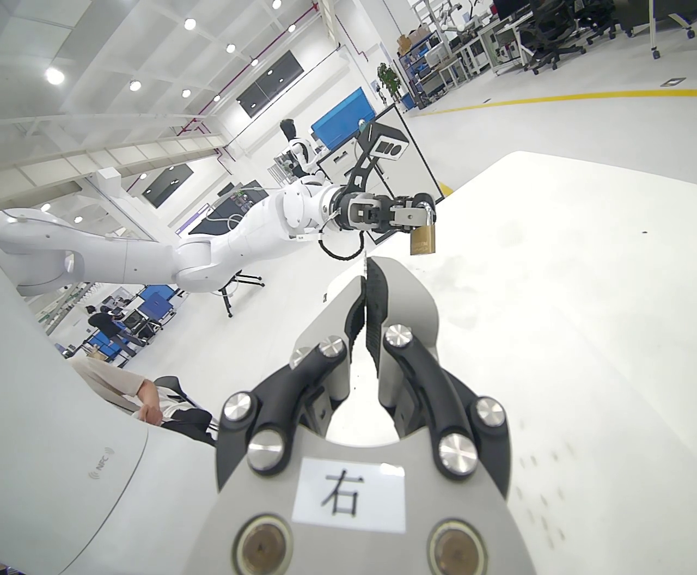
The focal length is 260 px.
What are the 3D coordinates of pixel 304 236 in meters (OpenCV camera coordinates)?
(-0.080, -0.072, 0.459)

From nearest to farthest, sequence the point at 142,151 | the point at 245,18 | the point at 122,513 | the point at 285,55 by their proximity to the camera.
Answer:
the point at 122,513 < the point at 245,18 < the point at 142,151 < the point at 285,55

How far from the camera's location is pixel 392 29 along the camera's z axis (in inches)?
193.28

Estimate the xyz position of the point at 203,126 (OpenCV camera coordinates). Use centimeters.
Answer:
(-355.1, -364.5, 607.8)

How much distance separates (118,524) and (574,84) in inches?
158.54

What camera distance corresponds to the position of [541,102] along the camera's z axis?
2632 millimetres

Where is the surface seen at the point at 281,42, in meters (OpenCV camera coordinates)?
(-1.567, -5.326, 5.605)

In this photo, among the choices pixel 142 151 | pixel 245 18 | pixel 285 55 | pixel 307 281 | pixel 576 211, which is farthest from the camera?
pixel 285 55

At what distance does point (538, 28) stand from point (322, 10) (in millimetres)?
4654

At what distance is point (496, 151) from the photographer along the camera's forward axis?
243.8cm

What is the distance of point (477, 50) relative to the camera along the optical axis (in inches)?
185.02

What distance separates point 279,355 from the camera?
88.10 inches

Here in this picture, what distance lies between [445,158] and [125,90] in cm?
514.5

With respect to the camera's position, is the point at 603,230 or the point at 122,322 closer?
the point at 603,230

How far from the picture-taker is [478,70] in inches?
197.83

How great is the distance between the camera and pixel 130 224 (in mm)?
4491

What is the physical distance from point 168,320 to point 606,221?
6.44m

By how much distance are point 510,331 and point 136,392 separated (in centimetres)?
137.2

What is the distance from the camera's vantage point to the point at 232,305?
4252mm

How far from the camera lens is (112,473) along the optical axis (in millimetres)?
289

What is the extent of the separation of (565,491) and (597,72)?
12.468 feet

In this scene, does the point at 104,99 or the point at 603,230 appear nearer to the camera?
the point at 603,230

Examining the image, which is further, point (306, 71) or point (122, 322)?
point (306, 71)
